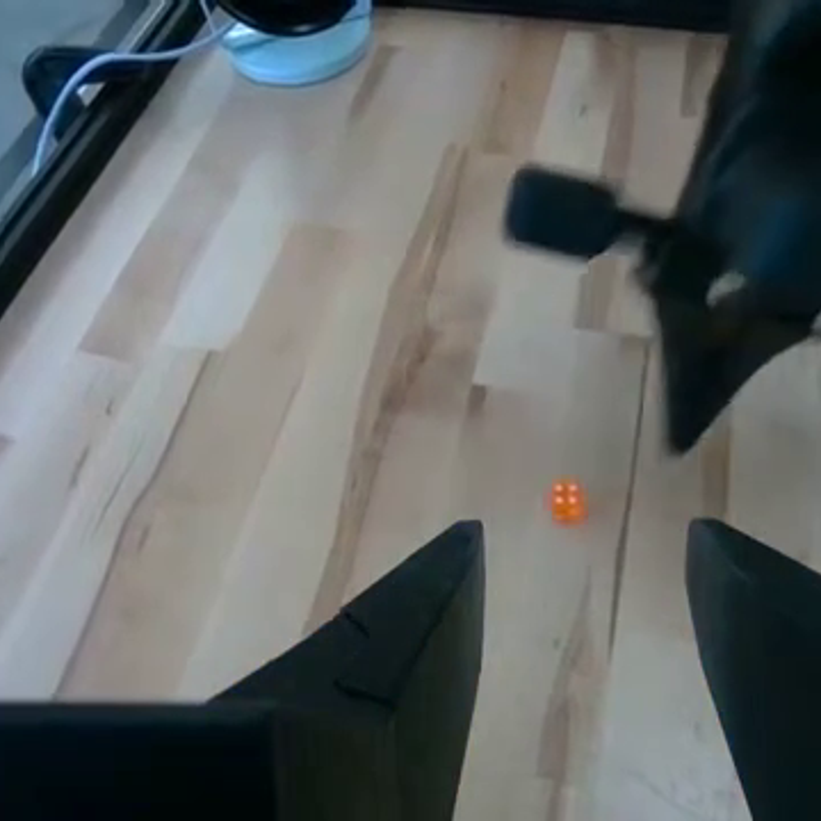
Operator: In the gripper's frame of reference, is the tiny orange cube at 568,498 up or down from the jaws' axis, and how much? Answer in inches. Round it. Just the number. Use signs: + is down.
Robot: 4
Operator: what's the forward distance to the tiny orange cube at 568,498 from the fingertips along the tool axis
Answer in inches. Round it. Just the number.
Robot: 8
